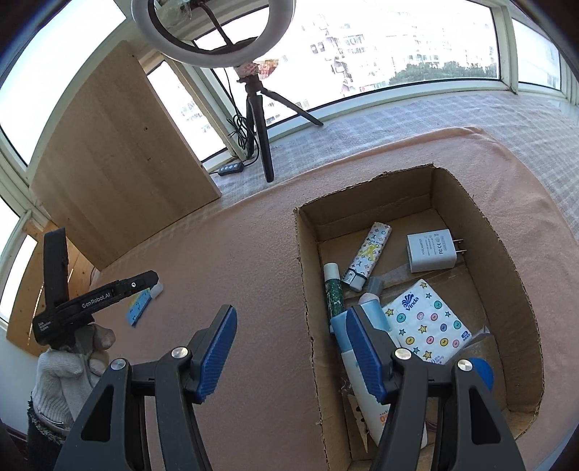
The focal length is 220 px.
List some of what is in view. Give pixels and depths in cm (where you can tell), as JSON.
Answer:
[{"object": "blue-capped bottle", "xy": [361, 391]}, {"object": "tripod", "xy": [253, 94], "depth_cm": 31.4}, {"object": "cardboard box", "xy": [305, 290], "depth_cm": 17.4}, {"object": "patterned lighter", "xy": [368, 255], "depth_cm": 21.7}, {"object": "glitter tube", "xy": [334, 292], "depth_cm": 20.7}, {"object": "tissue pack", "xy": [426, 321], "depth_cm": 14.9}]

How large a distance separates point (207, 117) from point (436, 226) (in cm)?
46.9

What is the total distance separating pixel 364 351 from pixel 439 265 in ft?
0.482

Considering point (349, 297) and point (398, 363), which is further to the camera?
point (349, 297)

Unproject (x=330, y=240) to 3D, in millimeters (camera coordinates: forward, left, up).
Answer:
(262, -48, 13)

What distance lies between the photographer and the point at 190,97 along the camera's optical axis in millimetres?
376

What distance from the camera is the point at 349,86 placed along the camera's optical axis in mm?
412

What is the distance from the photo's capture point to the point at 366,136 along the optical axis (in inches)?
14.19

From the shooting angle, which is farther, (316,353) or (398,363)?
(316,353)

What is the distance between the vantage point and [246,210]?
14.34 inches

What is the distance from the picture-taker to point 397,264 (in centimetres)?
21.3

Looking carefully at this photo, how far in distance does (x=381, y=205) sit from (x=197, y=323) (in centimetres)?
27.9

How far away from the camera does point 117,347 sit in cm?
32.6

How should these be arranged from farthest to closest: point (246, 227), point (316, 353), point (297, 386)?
point (246, 227) → point (297, 386) → point (316, 353)

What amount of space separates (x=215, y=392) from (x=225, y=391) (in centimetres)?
1.6

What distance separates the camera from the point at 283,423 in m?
0.174

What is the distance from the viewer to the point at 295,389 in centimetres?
19.0

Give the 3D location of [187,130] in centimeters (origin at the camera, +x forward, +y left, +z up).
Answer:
(44.4, 25.0, 29.3)
